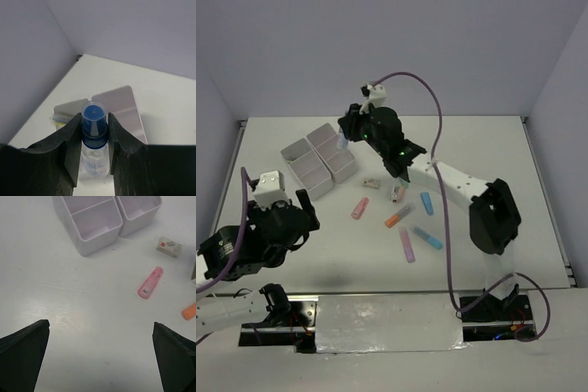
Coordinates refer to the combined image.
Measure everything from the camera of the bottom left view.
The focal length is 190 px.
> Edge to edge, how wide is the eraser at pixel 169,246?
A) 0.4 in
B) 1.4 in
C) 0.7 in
B) 1.4 in
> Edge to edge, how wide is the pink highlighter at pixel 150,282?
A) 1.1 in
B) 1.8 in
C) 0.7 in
A) 1.1 in
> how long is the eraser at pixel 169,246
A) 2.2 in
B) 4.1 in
A) 2.2 in
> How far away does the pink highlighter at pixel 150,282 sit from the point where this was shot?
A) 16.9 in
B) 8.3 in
A) 16.9 in
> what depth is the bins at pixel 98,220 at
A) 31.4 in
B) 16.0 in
B) 16.0 in
